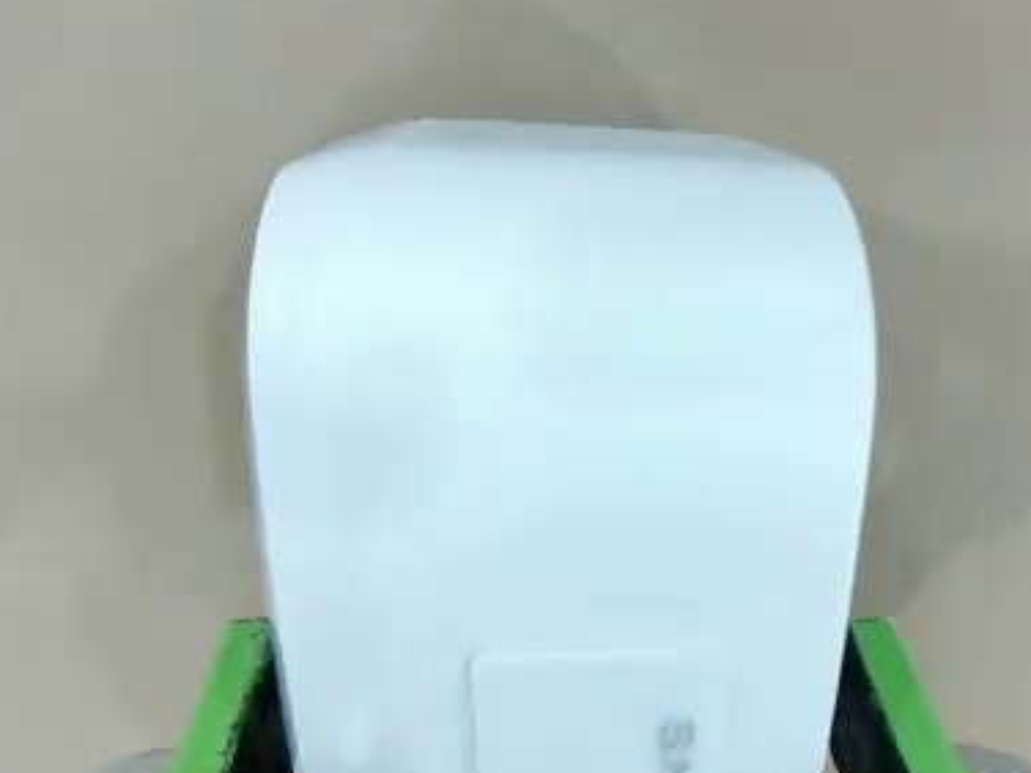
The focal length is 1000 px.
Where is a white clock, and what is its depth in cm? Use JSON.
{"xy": [555, 434], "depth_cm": 7.9}
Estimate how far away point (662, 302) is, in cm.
7.9
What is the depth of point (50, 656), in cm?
14.8
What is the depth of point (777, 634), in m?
0.09
